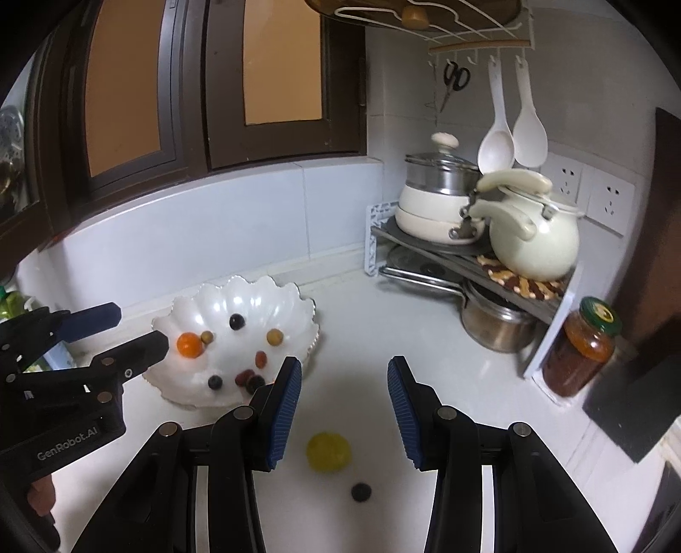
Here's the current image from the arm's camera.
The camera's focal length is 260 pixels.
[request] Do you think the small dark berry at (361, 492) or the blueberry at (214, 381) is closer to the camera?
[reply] The small dark berry.
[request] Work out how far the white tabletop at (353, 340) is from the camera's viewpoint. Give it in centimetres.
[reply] About 43.0 centimetres.
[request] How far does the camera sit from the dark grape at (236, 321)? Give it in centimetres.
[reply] About 42.9 centimetres.
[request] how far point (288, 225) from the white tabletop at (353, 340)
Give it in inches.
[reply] About 10.2 inches.
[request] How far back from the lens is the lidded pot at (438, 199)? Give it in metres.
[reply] About 0.390 metres.
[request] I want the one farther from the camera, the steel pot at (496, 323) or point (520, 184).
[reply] The steel pot at (496, 323).
